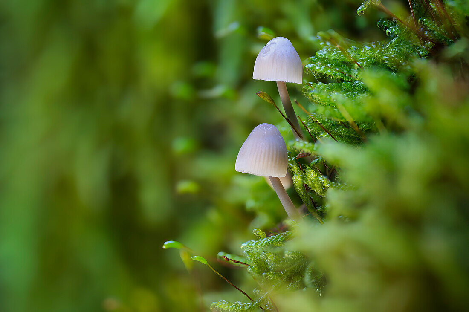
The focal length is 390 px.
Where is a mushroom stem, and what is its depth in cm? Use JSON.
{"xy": [289, 108], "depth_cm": 9.7}
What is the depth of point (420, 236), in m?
0.058
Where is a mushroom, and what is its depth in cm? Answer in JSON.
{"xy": [280, 71], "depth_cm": 8.8}
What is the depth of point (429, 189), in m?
0.059
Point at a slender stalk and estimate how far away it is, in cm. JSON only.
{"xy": [232, 284], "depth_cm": 8.2}
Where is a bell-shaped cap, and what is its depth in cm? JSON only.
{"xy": [263, 153], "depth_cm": 8.2}
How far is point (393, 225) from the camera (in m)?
0.059
